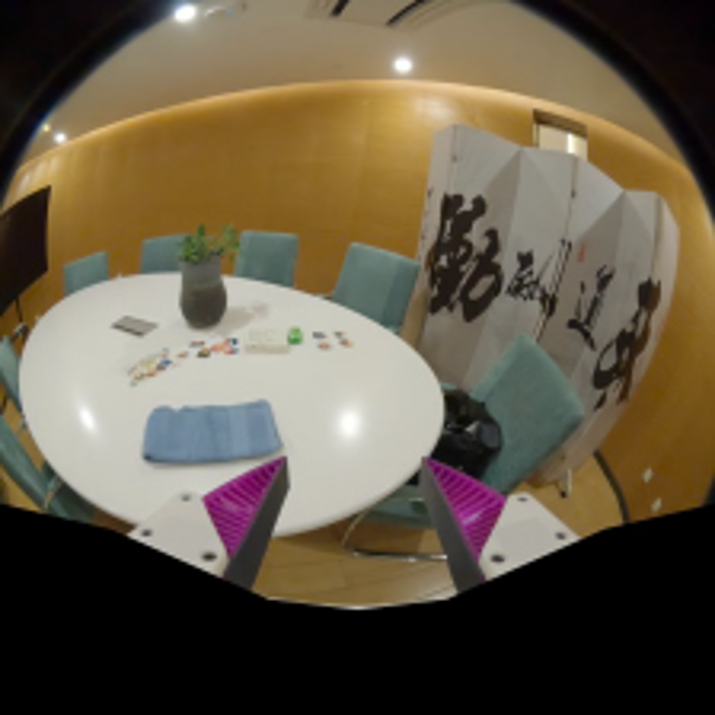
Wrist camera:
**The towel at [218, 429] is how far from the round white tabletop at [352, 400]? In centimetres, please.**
~37.1 centimeters.

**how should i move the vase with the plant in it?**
grip it firmly around its body and keep it upright so it doesn't tip or spill.

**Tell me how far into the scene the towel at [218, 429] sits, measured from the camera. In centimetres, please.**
~59.4 centimeters.

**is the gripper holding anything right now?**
no, the jaws are open with nothing between them.

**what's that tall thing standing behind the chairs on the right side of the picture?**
it's a white folding screen with big black calligraphy on it.

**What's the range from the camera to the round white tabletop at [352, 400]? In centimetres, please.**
~77.6 centimeters.

